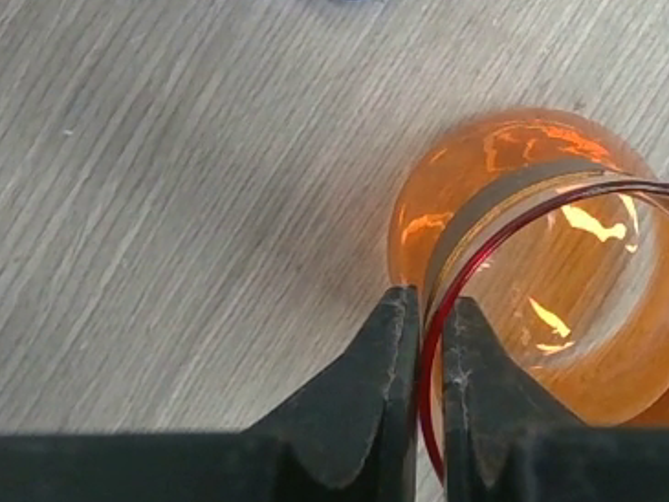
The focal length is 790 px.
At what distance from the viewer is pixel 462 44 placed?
24.9 cm

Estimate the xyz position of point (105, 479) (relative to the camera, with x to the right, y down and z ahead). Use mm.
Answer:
(-9, 10, 35)

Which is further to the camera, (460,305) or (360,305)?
(360,305)

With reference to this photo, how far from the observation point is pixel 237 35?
0.804 feet

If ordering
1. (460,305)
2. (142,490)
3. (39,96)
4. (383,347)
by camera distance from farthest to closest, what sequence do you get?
(39,96), (460,305), (383,347), (142,490)

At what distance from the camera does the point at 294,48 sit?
0.25 meters

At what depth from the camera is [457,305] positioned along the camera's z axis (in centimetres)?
13.2

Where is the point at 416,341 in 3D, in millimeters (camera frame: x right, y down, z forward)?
(12, 13, 117)

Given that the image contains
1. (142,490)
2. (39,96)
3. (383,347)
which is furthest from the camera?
(39,96)

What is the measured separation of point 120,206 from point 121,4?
6.0cm

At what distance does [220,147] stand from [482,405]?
0.581ft

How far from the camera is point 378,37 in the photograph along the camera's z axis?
247 mm

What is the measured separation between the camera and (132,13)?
243 millimetres

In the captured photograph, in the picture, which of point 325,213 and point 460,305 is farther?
point 325,213

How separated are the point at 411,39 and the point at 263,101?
5.1cm

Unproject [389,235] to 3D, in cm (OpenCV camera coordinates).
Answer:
(1.8, -0.5, 25.6)

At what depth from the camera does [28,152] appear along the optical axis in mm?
248

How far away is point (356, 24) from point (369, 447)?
0.19m

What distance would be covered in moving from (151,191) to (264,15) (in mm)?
64

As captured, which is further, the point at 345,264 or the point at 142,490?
the point at 345,264

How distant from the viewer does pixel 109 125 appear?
0.812ft

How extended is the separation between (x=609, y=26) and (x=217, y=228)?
0.14m

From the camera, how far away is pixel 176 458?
0.04 m
